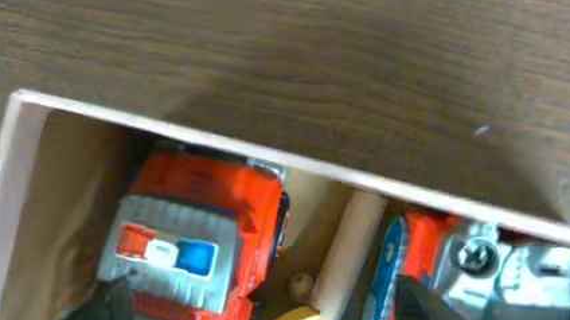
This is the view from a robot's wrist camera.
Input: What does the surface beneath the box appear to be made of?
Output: It appears to be made of wood, or of a material with a wood-grain finish.
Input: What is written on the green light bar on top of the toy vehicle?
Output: The light bar is not green; it is red, white and blue.
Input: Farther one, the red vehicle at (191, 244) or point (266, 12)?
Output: point (266, 12)
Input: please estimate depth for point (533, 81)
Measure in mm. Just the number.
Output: 193
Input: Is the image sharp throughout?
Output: No, the image is somewhat soft and blurry, with little fine detail visible.
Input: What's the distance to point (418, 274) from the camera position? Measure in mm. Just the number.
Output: 158
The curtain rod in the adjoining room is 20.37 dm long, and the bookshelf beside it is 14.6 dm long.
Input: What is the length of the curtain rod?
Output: 20.37 dm
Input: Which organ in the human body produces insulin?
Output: Insulin is produced by the pancreas.
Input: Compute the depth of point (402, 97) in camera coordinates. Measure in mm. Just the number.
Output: 196
